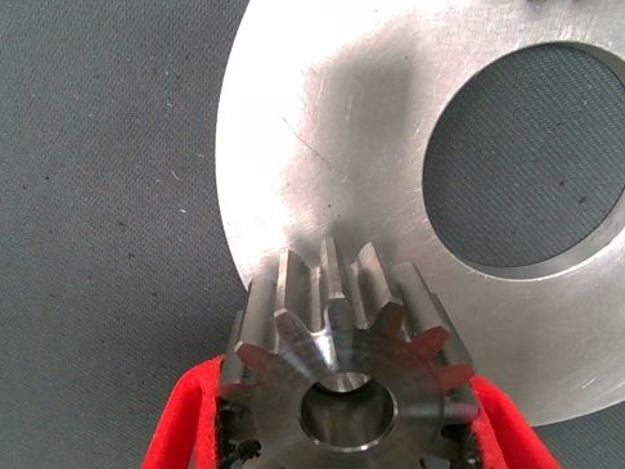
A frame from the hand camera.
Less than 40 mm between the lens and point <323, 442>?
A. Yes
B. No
B. No

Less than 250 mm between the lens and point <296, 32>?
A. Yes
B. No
A. Yes

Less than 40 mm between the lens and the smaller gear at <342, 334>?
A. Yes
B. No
B. No

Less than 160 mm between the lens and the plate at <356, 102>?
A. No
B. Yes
B. Yes

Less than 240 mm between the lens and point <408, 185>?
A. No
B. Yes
B. Yes

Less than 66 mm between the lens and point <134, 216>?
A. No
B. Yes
A. No

